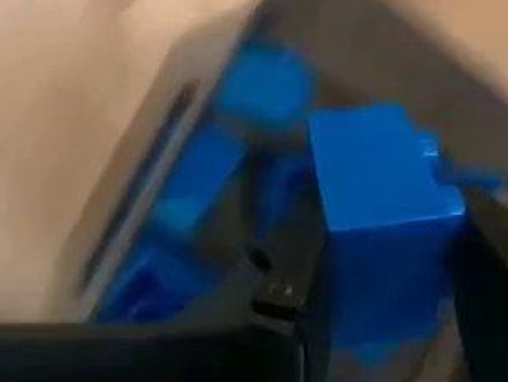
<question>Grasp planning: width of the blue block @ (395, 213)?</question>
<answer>0.021 m</answer>
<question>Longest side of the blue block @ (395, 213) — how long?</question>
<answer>0.043 m</answer>
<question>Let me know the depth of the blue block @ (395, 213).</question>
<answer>0.085 m</answer>
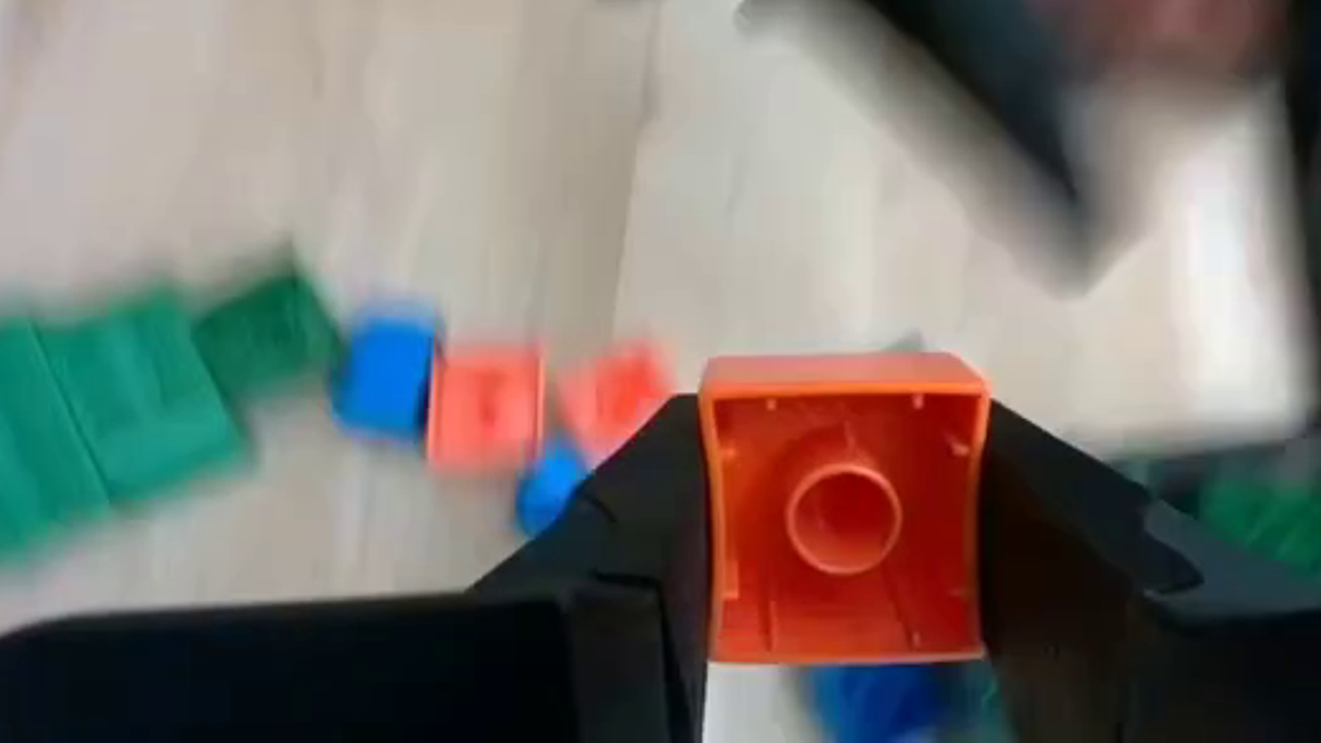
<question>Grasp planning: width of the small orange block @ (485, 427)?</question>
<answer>0.031 m</answer>
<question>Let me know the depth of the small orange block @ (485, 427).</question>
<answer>0.244 m</answer>
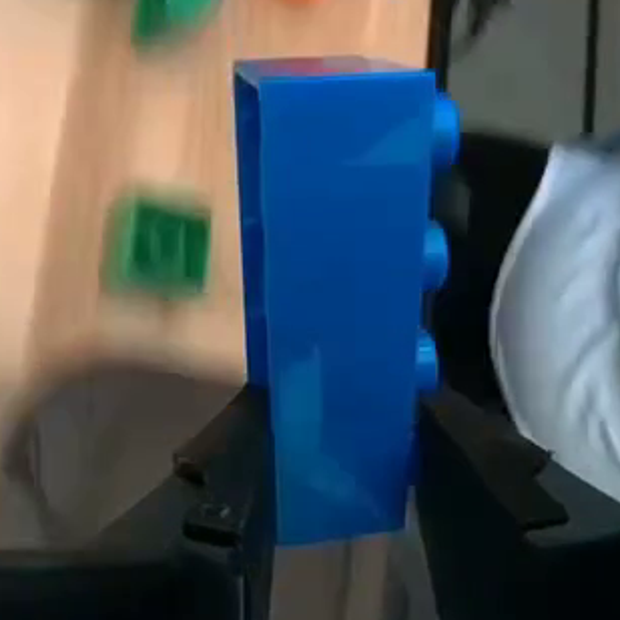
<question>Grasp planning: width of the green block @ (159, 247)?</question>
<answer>0.036 m</answer>
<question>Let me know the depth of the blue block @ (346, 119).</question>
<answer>0.073 m</answer>
